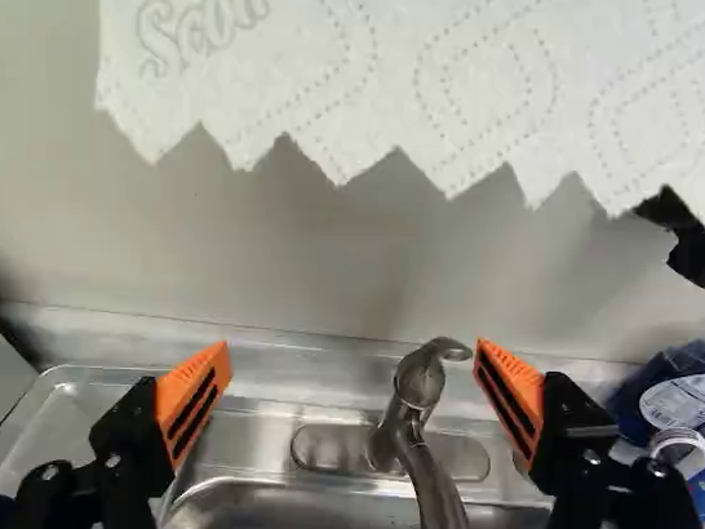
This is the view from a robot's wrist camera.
- Check which of the surface at (390, 90) and the surface at (282, 177) is farther from the camera.
- the surface at (282, 177)
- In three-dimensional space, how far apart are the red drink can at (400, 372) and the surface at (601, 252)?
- red drink can not found
- Where in the image do you see the brushed-metal faucet, and how far from the camera (in centimeters)?
- (425, 469), 23.4 cm
- Please report the distance between the lens and the surface at (105, 283).
- 38.1 cm
- From the camera, how far is the lever?
- 22.3 cm
